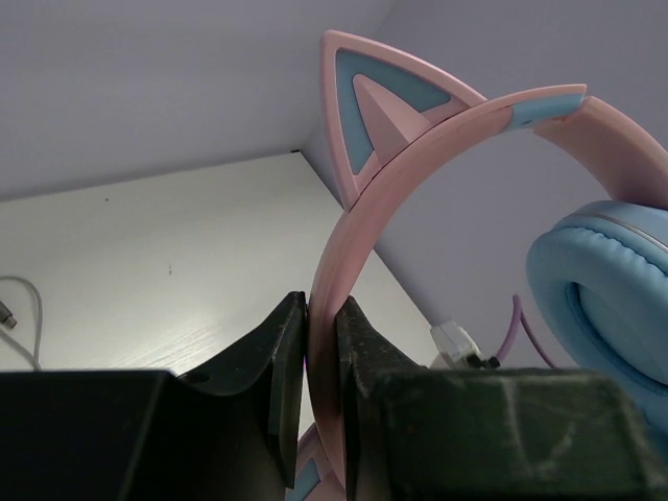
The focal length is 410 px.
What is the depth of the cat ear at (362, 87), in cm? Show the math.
Actual size ≈ 4.0 cm
Endpoints: (322, 37), (408, 144)
Size in pixels = √((408 − 322)² + (144 − 37)²) = 137 px
Depth = focal length × actual size ÷ size in pixels = 410 × 4.0 ÷ 137 = 12.0 cm
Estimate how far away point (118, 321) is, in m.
0.576
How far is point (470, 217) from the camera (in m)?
0.799
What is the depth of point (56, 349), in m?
0.518
